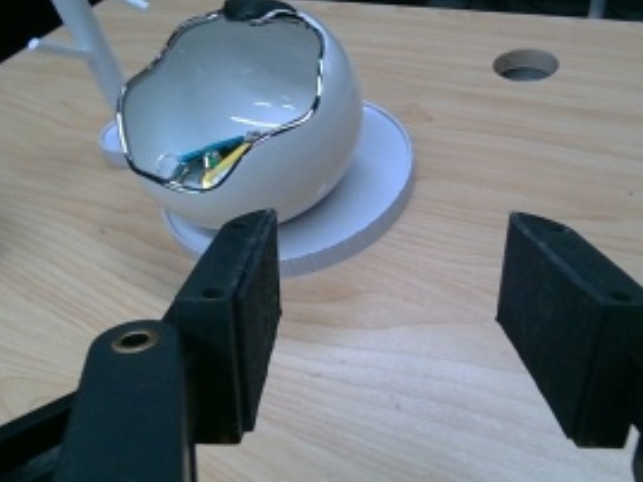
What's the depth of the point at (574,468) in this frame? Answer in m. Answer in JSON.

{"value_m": 0.203}

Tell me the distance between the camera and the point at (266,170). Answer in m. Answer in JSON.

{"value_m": 0.249}

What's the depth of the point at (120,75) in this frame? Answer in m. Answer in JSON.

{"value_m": 0.379}

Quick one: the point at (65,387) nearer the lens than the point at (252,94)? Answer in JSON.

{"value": true}

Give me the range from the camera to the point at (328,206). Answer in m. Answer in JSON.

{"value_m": 0.311}

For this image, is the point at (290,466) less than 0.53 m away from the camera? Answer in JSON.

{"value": true}

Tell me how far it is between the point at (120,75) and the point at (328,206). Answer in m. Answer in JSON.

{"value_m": 0.192}

